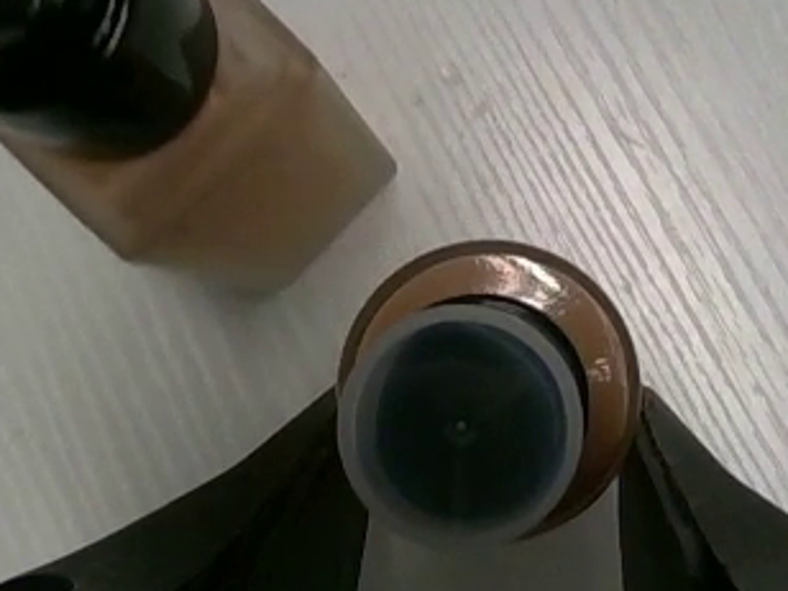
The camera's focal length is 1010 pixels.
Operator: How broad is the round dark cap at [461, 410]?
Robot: About 2.6 cm.
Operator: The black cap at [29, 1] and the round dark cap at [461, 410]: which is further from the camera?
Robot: The round dark cap.
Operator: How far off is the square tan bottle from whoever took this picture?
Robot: About 8.7 cm.
